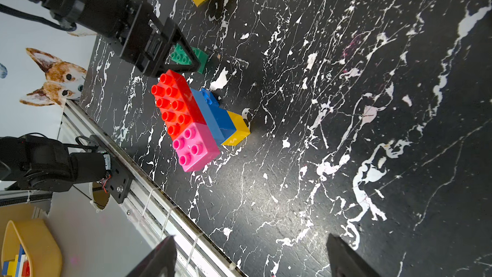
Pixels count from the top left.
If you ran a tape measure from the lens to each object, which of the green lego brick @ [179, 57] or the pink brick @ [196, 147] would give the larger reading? the green lego brick
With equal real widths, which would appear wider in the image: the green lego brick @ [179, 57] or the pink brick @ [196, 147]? the pink brick
